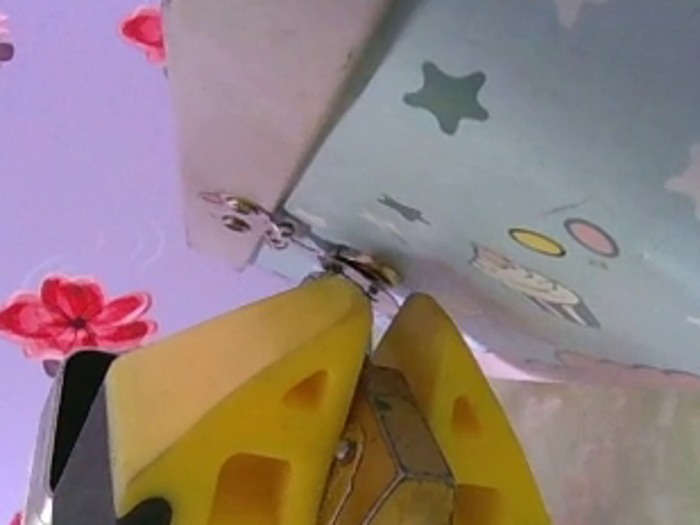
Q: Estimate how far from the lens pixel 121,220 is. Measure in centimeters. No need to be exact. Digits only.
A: 78
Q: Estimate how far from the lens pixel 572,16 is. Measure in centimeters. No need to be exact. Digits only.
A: 8
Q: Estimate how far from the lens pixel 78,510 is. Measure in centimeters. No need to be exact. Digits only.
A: 13
